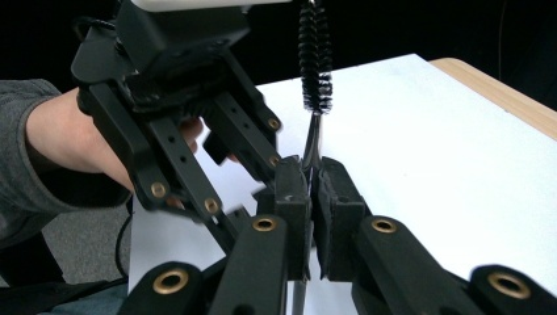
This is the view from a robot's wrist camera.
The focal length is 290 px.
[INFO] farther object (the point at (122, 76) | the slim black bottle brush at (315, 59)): The point at (122, 76).
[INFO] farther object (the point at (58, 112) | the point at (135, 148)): The point at (58, 112).
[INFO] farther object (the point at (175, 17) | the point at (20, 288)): The point at (20, 288).
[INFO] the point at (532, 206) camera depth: 28 centimeters.
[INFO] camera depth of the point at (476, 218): 28 centimeters.
